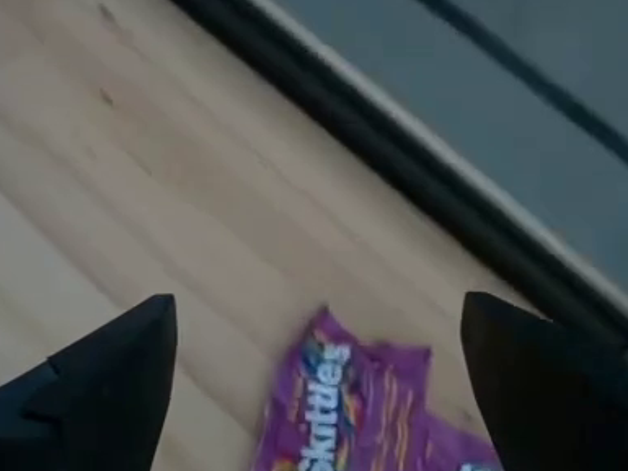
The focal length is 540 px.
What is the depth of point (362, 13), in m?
1.326
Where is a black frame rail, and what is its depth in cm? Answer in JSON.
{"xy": [385, 134], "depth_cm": 25.6}
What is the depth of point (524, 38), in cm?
131.4
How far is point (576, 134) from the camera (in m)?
1.302
